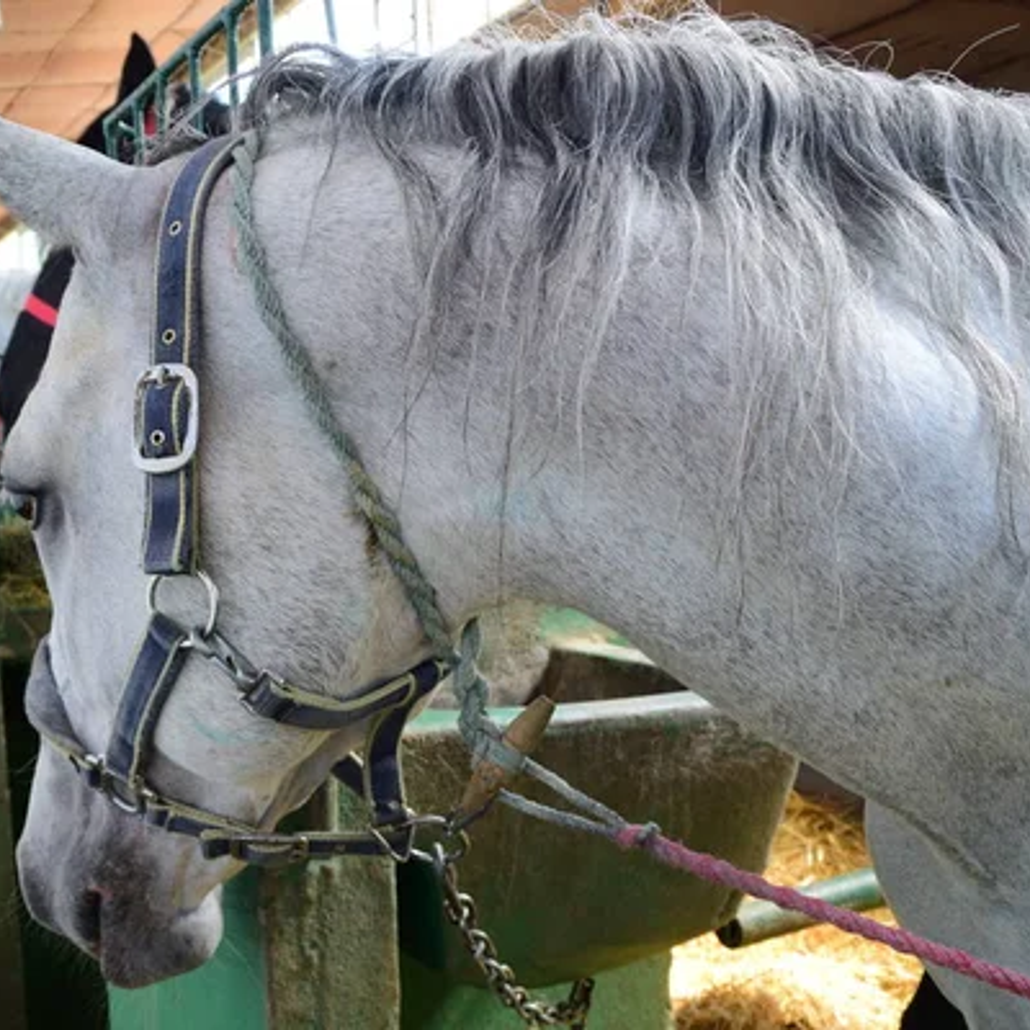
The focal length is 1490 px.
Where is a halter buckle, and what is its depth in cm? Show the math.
Location: (142, 428)
Endpoints: (158, 475), (171, 364)
Apparent size = sqrt((171 - 158)^2 + (475 - 364)^2) = 112 px
Physical size: about 8.0 cm
Distance from the camera = focal length * physical size / apparent size = 1490 * 8.0 / 112 = 106.4 cm
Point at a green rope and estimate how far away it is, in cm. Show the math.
Location: (364, 482)
Endpoints: (235, 148), (508, 766)
Apparent size = sqrt((508 - 235)^2 + (766 - 148)^2) = 676 px
Physical size: about 48.4 cm
Distance from the camera = focal length * physical size / apparent size = 1490 * 48.4 / 676 = 106.7 cm
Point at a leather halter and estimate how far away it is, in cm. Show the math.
Location: (181, 562)
Endpoints: (181, 171), (274, 861)
Apparent size = sqrt((274 - 181)^2 + (861 - 171)^2) = 696 px
Physical size: about 51.5 cm
Distance from the camera = focal length * physical size / apparent size = 1490 * 51.5 / 696 = 110.3 cm
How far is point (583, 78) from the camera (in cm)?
106.4
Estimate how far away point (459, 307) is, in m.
1.044
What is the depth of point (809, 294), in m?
0.995
